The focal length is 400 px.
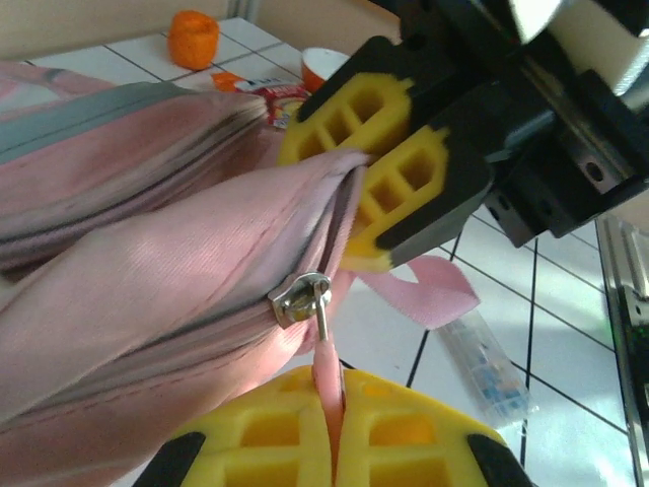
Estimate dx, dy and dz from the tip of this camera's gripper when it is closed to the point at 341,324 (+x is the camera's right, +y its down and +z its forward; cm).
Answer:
(1.4, 3.0, 23.8)

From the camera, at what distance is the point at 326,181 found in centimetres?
11.1

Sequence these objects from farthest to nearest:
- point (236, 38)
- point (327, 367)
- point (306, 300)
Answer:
point (236, 38)
point (306, 300)
point (327, 367)

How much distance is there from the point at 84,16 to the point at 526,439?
66.2 cm

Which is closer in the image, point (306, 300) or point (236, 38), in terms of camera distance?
point (306, 300)

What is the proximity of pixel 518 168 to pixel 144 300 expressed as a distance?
119 mm

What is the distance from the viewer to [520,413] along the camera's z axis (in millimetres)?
322

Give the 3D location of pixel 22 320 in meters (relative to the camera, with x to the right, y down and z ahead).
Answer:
(-0.060, 0.015, 0.080)

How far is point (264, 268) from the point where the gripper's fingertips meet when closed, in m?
0.03

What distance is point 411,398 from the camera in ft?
0.25

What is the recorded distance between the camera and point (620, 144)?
103 millimetres

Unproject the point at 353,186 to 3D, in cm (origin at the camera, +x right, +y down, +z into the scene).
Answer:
(0.9, -1.7, 11.8)

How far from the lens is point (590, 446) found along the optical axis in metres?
0.33

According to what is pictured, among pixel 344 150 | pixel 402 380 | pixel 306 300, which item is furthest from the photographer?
pixel 402 380

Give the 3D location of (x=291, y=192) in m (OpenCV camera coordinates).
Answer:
(-0.008, -0.014, 0.106)

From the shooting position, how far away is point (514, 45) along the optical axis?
113mm

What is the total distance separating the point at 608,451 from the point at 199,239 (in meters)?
0.40

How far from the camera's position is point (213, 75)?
19.23 inches

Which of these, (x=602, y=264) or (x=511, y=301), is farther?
(x=602, y=264)

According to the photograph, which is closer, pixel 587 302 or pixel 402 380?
pixel 402 380

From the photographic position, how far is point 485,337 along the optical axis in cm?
35.5

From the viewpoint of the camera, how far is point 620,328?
1.486 ft

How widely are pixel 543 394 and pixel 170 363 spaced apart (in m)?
0.36

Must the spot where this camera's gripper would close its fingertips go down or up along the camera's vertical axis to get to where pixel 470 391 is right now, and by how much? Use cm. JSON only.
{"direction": "down", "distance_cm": 8.3}

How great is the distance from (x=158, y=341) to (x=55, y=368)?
0.067 feet

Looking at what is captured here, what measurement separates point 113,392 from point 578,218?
135mm

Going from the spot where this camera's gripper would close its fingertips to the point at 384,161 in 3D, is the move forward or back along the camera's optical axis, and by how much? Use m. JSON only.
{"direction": "forward", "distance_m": 0.028}
